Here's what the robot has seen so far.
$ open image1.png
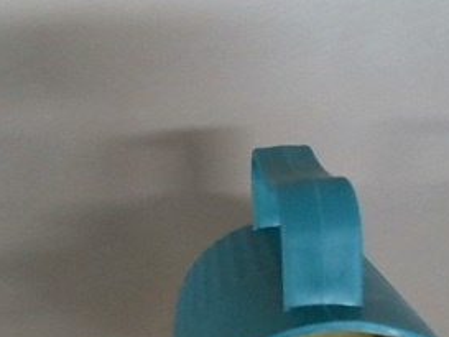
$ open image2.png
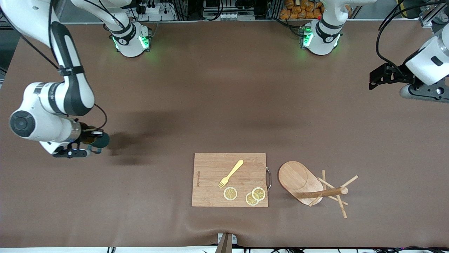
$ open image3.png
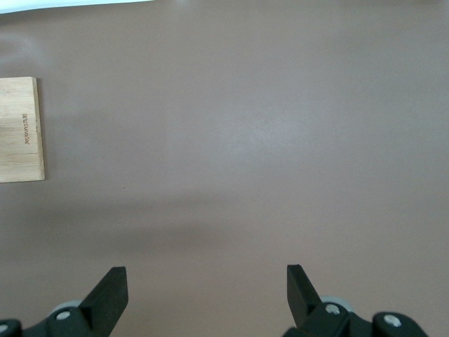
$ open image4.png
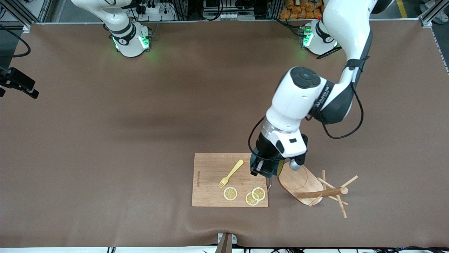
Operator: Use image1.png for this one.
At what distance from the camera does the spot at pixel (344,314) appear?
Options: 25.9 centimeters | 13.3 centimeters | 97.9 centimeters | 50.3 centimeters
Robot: 13.3 centimeters
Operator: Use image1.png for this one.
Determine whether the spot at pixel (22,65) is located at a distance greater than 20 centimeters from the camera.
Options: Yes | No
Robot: Yes
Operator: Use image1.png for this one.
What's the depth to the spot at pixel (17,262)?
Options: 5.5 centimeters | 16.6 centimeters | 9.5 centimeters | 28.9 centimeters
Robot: 28.9 centimeters
